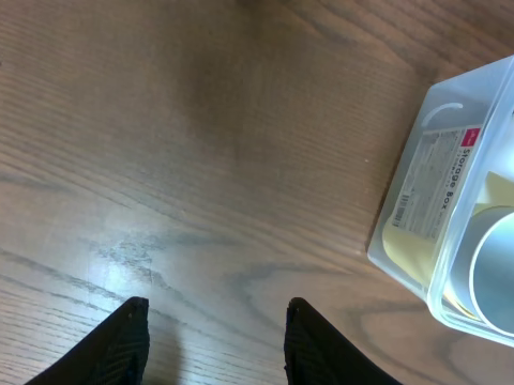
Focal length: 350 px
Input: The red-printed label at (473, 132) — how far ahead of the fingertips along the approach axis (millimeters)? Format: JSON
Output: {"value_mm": 127}
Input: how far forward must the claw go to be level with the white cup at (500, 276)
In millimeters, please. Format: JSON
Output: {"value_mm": 96}
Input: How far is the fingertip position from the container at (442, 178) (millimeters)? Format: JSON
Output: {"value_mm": 195}
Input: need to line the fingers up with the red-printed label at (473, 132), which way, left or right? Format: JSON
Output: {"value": "right"}
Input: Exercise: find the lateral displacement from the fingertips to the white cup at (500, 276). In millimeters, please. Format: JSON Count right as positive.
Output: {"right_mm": 176}
